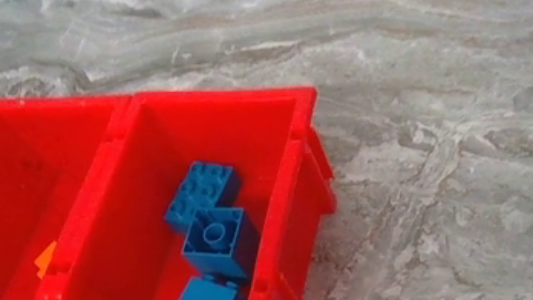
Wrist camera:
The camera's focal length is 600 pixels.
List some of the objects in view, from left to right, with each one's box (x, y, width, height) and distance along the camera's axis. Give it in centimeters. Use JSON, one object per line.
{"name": "blue toy brick", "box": [165, 162, 75, 72], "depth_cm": 39.4}
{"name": "blue toy brick", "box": [182, 207, 77, 75], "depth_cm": 34.5}

